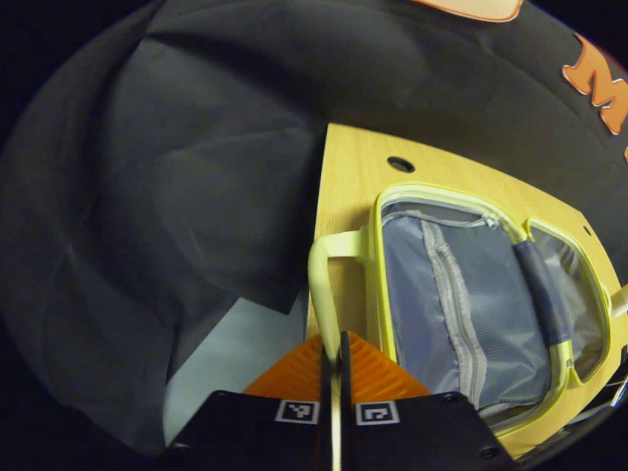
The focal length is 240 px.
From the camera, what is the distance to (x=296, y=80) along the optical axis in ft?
1.21

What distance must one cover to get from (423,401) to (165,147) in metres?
0.51

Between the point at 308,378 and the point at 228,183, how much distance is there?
0.46 meters

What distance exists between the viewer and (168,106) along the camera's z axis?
0.31 meters

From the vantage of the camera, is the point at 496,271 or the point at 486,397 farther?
the point at 496,271

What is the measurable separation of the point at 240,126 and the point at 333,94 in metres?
0.20

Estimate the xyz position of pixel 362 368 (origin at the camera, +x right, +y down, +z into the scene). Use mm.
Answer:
(21, 72, 95)

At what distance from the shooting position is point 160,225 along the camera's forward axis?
44.8 centimetres

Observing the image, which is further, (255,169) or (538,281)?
(255,169)

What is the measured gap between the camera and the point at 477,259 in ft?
0.71

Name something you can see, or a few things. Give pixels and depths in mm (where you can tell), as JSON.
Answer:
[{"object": "counter", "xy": [353, 185]}, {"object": "suitcase", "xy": [478, 296], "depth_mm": 187}]

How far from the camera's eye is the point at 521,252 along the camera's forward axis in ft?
0.71

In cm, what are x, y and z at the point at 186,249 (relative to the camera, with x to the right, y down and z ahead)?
(-31.7, 3.7, 52.3)

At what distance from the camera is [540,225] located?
0.27 metres

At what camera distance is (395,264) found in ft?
0.65

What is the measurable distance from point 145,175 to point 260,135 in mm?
250

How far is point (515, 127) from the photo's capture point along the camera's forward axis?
357 millimetres

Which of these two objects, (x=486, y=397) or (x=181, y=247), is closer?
(x=486, y=397)
